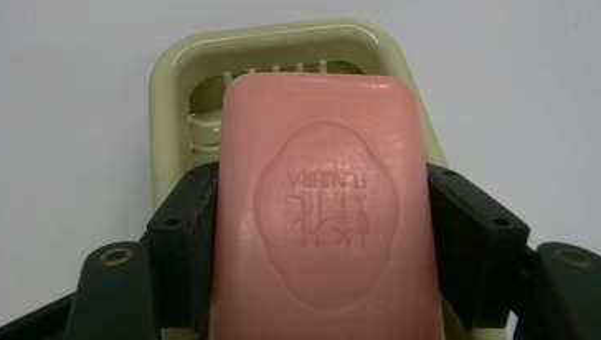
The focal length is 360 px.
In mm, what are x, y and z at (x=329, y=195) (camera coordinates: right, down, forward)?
(6, 6, 80)

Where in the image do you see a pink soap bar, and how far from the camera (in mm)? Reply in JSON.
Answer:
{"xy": [319, 119], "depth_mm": 85}

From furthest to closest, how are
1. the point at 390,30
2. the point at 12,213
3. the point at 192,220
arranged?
the point at 390,30 → the point at 12,213 → the point at 192,220

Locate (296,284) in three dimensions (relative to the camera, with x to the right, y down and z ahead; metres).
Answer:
(-0.001, 0.024, 0.075)

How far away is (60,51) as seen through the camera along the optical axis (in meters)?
0.148

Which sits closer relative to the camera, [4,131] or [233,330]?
[233,330]

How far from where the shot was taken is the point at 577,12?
0.179m

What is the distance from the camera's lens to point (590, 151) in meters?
0.151

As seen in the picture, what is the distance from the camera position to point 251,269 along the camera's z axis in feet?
0.246

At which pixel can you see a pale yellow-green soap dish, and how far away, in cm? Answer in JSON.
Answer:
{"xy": [179, 76], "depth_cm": 11.4}

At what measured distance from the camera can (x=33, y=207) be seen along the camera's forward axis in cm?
12.4

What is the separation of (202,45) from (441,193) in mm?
86

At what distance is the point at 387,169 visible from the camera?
0.083 m

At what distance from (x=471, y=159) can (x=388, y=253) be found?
86mm

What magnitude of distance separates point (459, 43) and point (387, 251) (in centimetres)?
12.7

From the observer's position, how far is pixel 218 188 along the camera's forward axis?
83 millimetres

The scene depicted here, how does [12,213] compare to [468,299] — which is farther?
[12,213]

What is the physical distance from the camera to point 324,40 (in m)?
0.124
